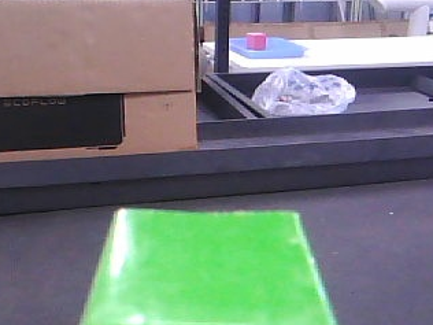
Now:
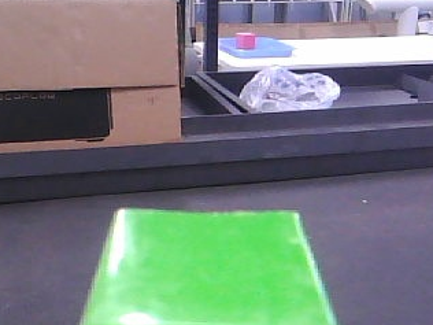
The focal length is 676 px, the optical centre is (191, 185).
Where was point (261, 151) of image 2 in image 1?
[279, 159]
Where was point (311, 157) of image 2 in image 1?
[332, 165]
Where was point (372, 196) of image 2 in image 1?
[396, 207]
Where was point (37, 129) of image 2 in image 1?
[47, 136]
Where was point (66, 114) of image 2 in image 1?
[77, 120]
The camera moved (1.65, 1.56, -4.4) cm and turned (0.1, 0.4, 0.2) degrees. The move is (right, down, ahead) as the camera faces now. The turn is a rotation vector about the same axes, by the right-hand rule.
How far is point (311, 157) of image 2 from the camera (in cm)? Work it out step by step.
In image 1: (332, 165)
Lens distortion: small
With the camera's turn undone = (332, 165) rotated by (-0.1, -0.4, -0.2) degrees = (327, 166)
Parallax in x = 327 - 311 = 16 px
Pixels from centre = 327 - 191 = 136 px
Depth = (focal length * move right - pixels from centre * move ahead) / parallax = (676 * 1.65 - 136 * (-4.4)) / 16 = (1115.4 - (-598.4)) / 16 = 1713.8 / 16 = 107.1 cm
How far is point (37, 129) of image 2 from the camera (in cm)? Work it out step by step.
In image 1: (47, 136)
Lens distortion: small
With the camera's turn undone = (47, 136) rotated by (-0.1, -0.4, -0.2) degrees = (42, 138)
Parallax in y = 138 - 129 = 9 px, too small to triangulate
Estimated depth: about 96.4 cm
